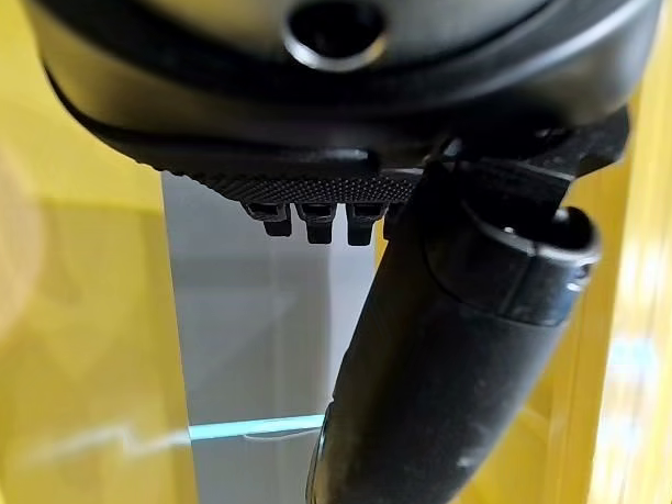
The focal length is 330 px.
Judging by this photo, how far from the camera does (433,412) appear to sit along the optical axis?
0.213ft

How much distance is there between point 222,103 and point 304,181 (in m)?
0.037

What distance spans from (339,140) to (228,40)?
2.0 cm

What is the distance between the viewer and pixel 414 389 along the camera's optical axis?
0.064m

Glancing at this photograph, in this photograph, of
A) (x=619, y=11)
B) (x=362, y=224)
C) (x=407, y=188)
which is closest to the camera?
(x=619, y=11)

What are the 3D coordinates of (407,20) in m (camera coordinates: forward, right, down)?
(0.039, 0.008, -0.027)

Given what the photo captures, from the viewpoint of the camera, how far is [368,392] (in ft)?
0.234

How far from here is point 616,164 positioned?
0.131m

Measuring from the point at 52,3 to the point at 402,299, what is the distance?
0.209 feet

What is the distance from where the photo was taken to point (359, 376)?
0.239ft

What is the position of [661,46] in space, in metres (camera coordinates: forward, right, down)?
(0.125, 0.128, -0.081)

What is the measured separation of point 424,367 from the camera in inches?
2.45

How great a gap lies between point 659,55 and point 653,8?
139mm

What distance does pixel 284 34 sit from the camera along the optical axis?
41mm

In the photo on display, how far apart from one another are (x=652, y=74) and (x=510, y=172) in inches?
5.28

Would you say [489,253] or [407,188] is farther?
[407,188]

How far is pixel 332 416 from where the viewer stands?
85mm

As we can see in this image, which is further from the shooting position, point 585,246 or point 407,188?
point 407,188

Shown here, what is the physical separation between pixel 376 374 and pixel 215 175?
0.173 ft

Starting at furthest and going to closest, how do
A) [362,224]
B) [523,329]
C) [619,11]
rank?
1. [362,224]
2. [523,329]
3. [619,11]

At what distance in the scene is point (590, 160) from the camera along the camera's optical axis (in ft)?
0.162

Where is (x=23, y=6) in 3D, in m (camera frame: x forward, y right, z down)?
(0.042, -0.039, -0.030)

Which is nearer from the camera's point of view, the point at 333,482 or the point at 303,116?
the point at 303,116
